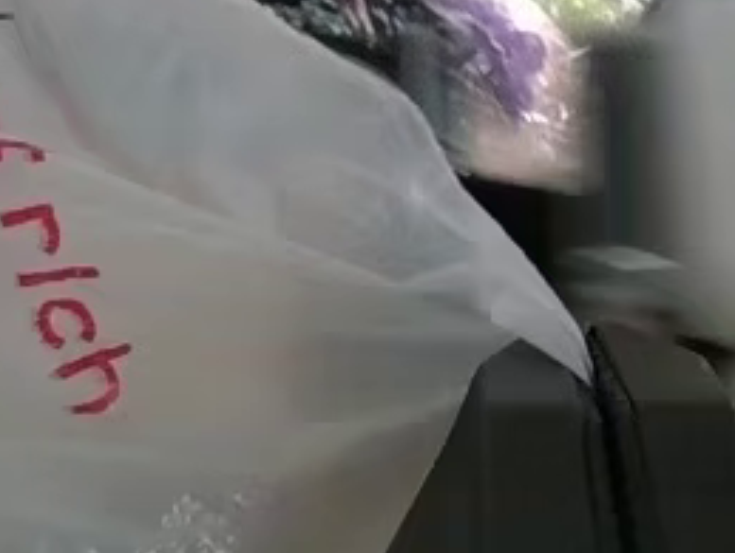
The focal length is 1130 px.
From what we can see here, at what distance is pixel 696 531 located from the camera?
67 millimetres

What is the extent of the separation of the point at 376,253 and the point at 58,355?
0.105ft

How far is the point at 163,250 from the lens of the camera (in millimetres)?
115

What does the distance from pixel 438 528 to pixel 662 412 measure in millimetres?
18

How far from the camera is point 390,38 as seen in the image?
572 mm

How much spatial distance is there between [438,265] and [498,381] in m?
0.028

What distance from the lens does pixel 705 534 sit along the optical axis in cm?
6.7

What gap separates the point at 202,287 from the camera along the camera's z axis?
0.112 m

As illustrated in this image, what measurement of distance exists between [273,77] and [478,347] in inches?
2.02

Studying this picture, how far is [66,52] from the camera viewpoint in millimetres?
141

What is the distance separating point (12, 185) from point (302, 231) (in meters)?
0.031

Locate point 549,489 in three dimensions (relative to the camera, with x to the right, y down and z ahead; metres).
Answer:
(0.012, 0.014, 0.071)

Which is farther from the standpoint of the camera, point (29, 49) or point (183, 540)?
point (29, 49)

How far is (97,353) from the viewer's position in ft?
0.345

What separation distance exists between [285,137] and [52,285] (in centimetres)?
3.3

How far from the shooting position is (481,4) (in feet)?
2.185

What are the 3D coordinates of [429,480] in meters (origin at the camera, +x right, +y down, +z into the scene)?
(0.004, 0.014, 0.076)

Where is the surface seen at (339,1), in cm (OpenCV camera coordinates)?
(-1.3, -13.4, 55.6)

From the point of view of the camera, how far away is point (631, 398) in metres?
0.079
